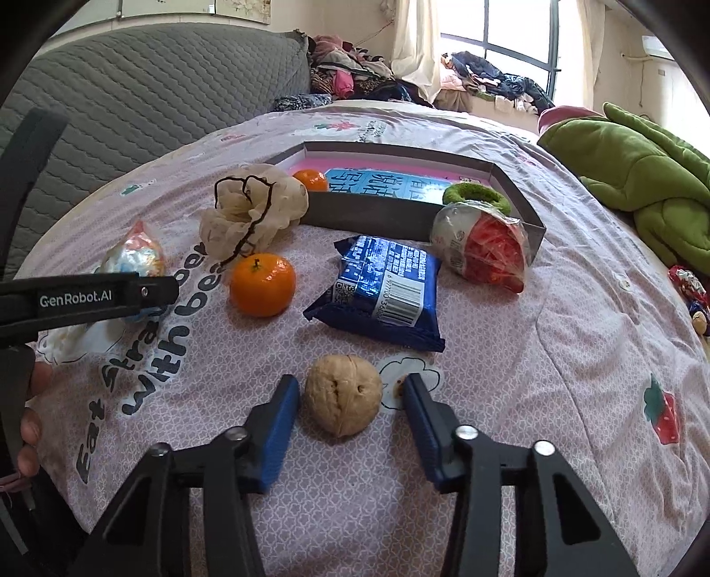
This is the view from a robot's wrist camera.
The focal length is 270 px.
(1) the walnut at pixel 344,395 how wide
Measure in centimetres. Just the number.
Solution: 3.1
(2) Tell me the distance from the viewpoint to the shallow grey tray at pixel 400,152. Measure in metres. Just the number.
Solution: 0.352
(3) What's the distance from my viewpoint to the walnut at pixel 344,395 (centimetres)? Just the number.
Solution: 9.8
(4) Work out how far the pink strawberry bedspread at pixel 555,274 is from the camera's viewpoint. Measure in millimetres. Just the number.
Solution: 185
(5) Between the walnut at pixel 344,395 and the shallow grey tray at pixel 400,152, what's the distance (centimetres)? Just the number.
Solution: 37.4
